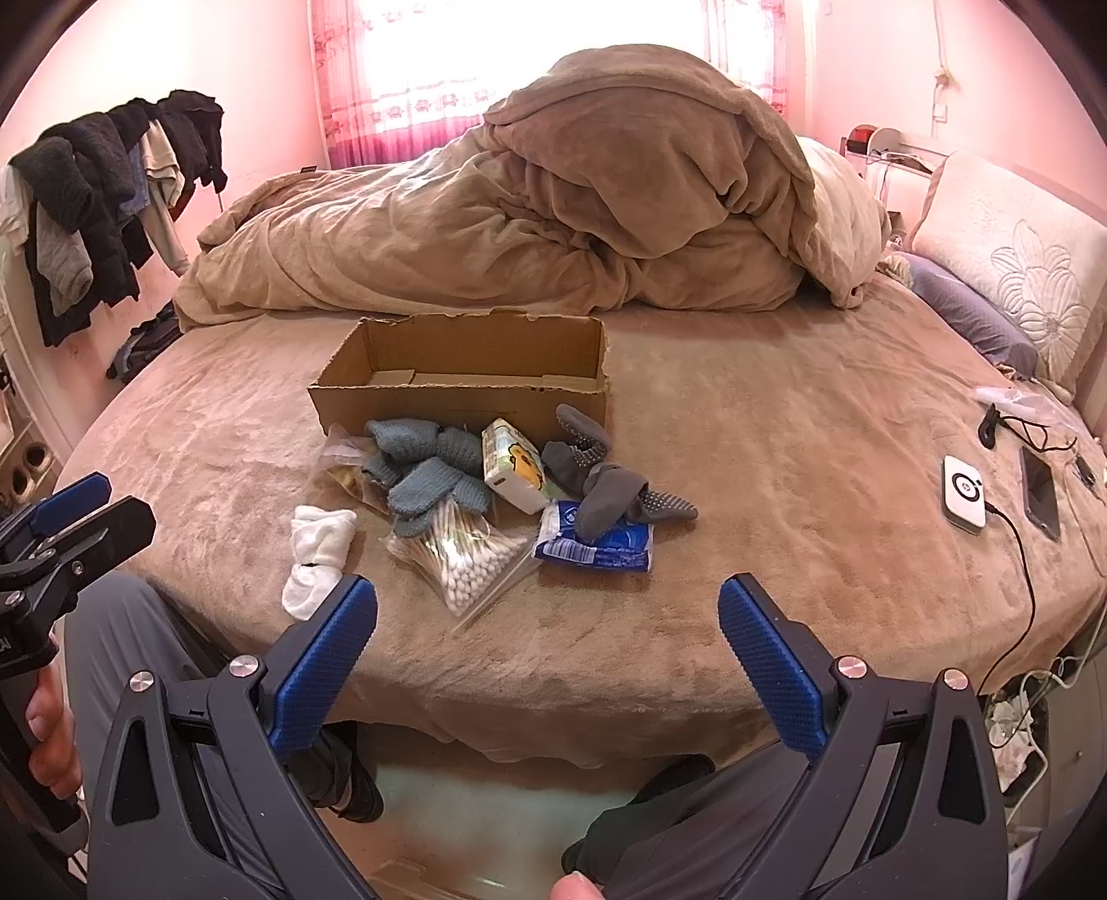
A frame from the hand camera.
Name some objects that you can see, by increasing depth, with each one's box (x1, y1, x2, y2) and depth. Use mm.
- blue tissue pack: [533, 500, 652, 572]; 254 mm
- gray sock: [575, 463, 648, 543]; 265 mm
- white sock: [282, 506, 356, 620]; 269 mm
- gray sock: [626, 486, 698, 523]; 279 mm
- gray sock: [451, 474, 493, 516]; 284 mm
- gray sock: [388, 456, 464, 519]; 285 mm
- gray sock: [365, 419, 439, 463]; 297 mm
- gray sock: [362, 452, 404, 490]; 297 mm
- gray sock: [437, 427, 484, 478]; 310 mm
- gray sock: [541, 441, 589, 497]; 320 mm
- gray sock: [556, 404, 612, 468]; 324 mm
- brown blanket: [64, 276, 1107, 765]; 358 mm
- brown blanket: [174, 45, 887, 325]; 389 mm
- brown cardboard box: [309, 312, 607, 448]; 436 mm

